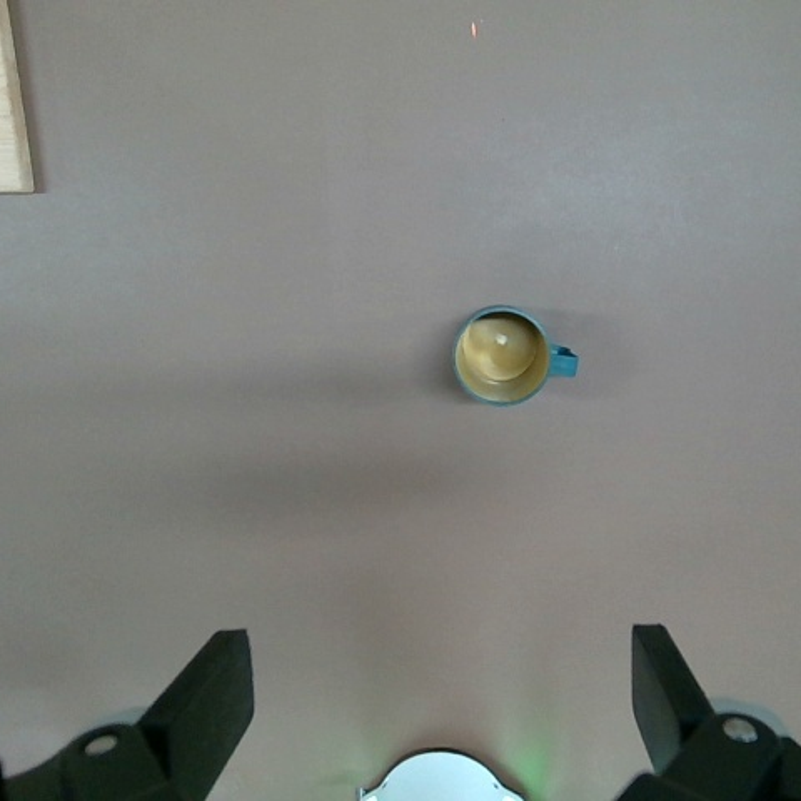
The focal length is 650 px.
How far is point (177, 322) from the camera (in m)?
0.63
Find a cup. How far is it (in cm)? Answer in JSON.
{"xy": [508, 357], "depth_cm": 62.1}
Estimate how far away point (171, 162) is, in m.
0.60
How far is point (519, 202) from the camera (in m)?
0.60
